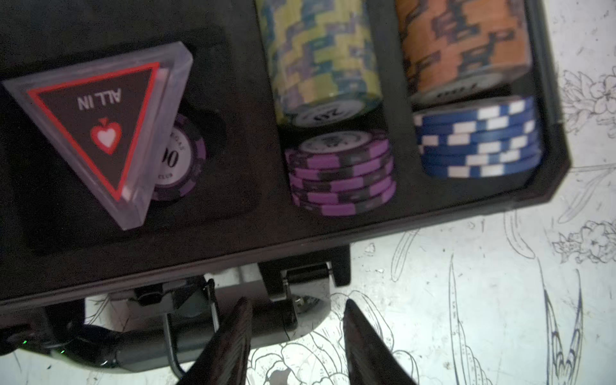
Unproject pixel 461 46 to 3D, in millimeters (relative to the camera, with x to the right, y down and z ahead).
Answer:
(54, -43, 70)

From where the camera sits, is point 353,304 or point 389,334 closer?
point 353,304

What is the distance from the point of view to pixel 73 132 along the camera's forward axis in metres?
0.084

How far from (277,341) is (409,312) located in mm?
83

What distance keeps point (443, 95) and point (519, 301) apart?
13.9cm

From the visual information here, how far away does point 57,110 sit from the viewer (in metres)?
0.083

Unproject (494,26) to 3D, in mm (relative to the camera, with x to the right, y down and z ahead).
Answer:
(62, -48, 68)

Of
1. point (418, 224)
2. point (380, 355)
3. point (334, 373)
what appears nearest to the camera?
point (380, 355)

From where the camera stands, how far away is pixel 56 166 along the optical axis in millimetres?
85

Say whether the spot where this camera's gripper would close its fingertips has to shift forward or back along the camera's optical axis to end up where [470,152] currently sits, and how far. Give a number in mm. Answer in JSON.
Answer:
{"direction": "back", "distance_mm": 23}

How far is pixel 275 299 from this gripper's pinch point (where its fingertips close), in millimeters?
11

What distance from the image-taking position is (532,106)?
2.81 inches

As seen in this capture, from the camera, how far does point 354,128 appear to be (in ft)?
0.294

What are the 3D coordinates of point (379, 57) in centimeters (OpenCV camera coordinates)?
(3.1, -4.6, 8.1)

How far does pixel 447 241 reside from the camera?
13.5cm

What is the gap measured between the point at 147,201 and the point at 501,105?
5.07 inches

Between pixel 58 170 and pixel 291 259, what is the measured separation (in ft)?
0.322

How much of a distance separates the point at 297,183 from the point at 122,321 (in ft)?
0.480

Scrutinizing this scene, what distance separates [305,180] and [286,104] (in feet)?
0.082

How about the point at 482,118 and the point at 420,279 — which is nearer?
the point at 482,118

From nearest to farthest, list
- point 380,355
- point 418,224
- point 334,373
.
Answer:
point 380,355, point 418,224, point 334,373

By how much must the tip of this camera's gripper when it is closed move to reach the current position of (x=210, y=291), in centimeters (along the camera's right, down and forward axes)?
(-4.6, 0.1, 2.0)

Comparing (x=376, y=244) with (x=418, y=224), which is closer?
(x=418, y=224)

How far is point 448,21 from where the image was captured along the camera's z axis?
0.071 m

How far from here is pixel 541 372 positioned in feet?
0.445

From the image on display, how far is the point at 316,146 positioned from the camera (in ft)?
0.271

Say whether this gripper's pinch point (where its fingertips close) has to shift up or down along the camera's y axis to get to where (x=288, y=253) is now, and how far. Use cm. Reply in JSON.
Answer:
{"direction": "up", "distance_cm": 2.7}
